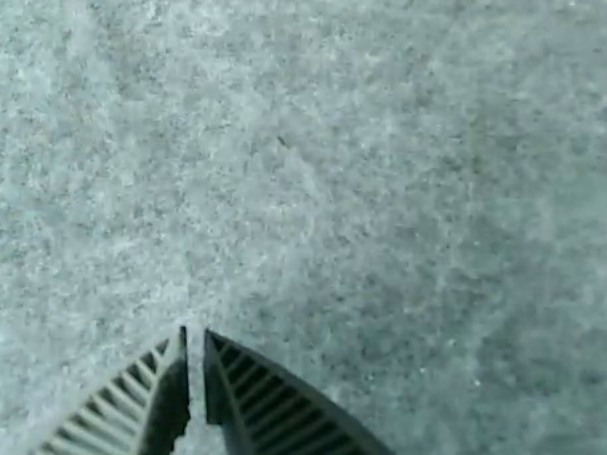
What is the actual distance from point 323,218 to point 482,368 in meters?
0.052

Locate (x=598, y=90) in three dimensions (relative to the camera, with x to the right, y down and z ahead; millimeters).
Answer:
(74, -34, 159)

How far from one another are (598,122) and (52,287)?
147 millimetres

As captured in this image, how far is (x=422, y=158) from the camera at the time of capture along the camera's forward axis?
0.159 meters

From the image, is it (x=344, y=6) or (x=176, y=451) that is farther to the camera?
(x=344, y=6)

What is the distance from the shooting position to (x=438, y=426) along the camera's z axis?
0.141 m

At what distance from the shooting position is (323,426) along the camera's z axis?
0.098 m

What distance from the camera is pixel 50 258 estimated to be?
6.32 inches

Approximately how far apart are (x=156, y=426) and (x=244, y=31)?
11.7 centimetres

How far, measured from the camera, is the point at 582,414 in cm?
13.9

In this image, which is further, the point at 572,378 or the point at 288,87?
the point at 288,87

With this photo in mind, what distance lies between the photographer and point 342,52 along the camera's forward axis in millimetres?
169

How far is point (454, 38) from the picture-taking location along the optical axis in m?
0.167

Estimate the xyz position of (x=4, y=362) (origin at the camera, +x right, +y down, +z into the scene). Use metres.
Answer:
(-0.079, 0.036, 0.154)

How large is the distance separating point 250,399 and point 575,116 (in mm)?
110

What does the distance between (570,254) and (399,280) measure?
0.040 meters

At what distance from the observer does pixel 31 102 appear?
17.4cm

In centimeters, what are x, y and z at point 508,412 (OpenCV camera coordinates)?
(4.6, 4.2, 14.0)

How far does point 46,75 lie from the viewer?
17.6 centimetres

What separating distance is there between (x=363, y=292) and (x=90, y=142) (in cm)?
8.8
